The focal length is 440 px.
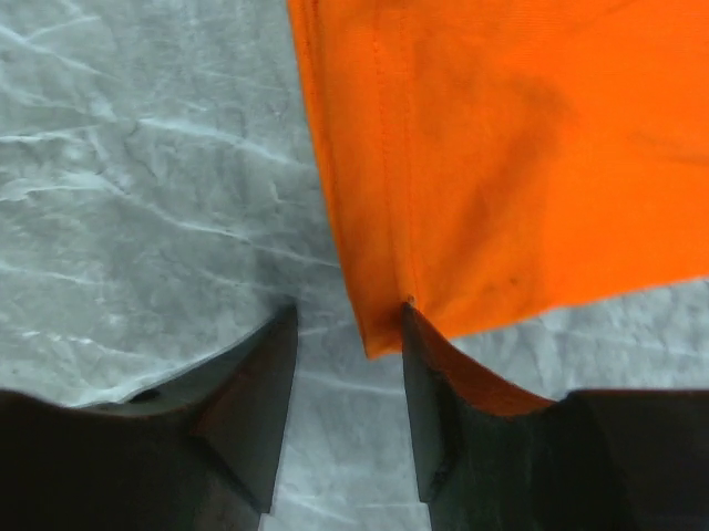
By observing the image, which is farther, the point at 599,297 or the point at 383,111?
the point at 599,297

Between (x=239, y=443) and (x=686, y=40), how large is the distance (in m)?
0.15

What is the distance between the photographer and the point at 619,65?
0.397 feet

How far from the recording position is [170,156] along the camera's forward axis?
121 mm

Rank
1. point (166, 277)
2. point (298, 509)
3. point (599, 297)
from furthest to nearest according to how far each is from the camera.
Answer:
1. point (298, 509)
2. point (599, 297)
3. point (166, 277)

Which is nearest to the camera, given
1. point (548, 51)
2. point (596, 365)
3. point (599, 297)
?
point (548, 51)

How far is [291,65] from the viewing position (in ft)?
0.37

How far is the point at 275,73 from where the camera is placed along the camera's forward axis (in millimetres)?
114

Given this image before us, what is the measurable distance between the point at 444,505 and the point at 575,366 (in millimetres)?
135

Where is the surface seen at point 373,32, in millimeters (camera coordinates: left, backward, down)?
(-3, -109, -58)

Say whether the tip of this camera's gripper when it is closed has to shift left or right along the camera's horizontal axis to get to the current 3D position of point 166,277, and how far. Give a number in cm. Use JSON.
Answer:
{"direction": "left", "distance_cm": 5.7}

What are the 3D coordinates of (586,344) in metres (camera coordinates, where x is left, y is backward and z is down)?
(-0.091, -0.176, 0.033)

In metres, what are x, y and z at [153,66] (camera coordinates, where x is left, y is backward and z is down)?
(0.053, -0.109, -0.050)

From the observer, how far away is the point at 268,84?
11.5cm

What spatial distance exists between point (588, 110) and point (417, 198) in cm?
5.6

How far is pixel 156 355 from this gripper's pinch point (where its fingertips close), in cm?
6.9

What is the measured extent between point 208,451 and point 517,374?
5.72 inches

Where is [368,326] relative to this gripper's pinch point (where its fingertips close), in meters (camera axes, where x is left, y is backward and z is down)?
(-0.007, -0.003, 0.004)

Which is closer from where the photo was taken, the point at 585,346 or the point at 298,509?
the point at 585,346

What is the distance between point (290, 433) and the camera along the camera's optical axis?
0.589 ft

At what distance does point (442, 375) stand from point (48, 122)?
11.8 centimetres

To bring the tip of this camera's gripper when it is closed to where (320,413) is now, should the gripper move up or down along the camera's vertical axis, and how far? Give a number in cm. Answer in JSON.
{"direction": "down", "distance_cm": 4.2}

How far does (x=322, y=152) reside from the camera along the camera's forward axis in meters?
0.12

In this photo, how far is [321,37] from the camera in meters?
0.11

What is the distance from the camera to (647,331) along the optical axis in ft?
0.58

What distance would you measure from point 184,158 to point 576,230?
0.12 metres
